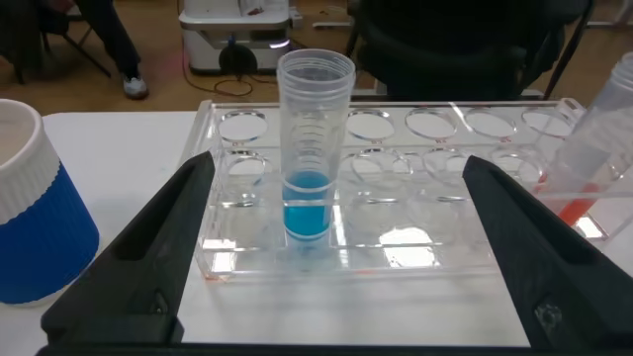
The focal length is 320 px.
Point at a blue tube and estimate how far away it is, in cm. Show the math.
Pixel: (312, 148)
Edges: (280, 147), (340, 147)
Span in the image = 340 − 280 = 60 px
Actual span ≈ 2.6 cm
Depth = focal length × actual span / span in the image = 320 × 2.6 / 60 = 13.9 cm
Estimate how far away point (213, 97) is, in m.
1.625
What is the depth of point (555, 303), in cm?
8.0
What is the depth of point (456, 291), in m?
0.187
